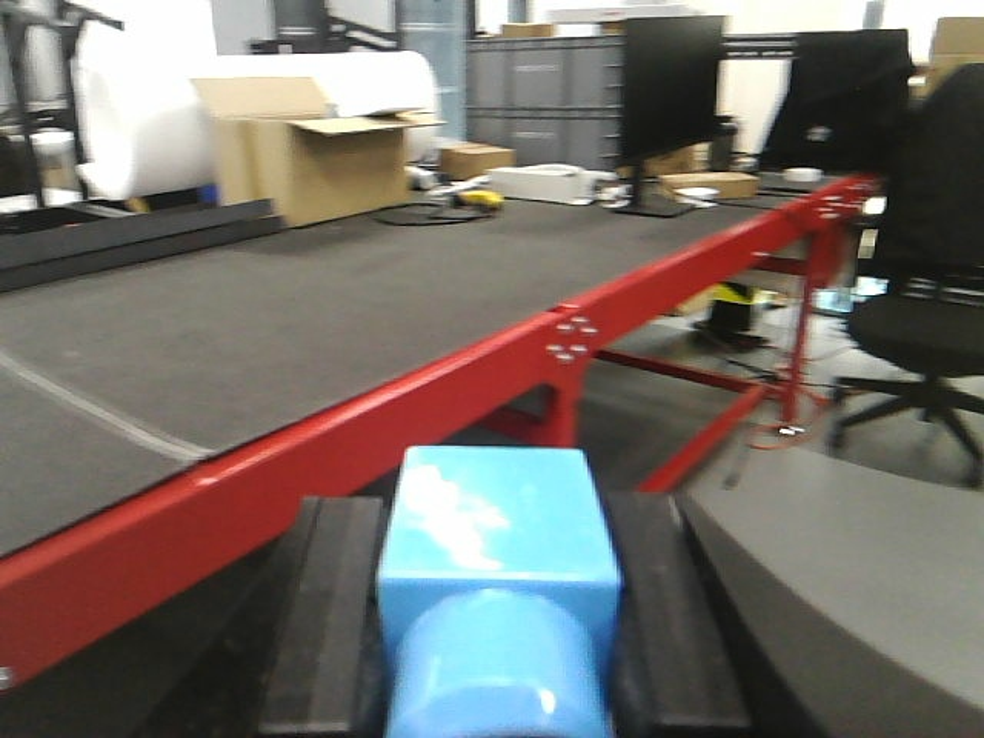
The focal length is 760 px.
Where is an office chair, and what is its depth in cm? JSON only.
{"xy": [938, 231], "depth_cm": 228.4}
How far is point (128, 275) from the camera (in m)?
1.44
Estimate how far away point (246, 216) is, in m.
1.65
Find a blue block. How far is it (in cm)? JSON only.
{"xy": [495, 545], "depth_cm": 9.9}
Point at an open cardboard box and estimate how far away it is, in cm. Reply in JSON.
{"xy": [309, 154], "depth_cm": 172.0}
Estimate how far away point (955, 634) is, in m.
1.54
